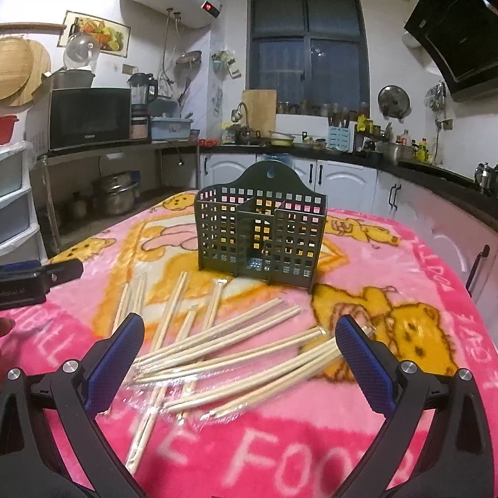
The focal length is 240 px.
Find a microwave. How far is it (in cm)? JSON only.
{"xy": [69, 120], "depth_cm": 63.0}
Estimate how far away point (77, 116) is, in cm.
65.3
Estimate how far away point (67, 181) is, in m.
1.008
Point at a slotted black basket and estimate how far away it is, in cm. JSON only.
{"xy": [269, 203], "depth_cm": 35.8}
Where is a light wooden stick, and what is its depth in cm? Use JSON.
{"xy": [258, 379], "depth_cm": 18.1}
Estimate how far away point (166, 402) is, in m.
0.156
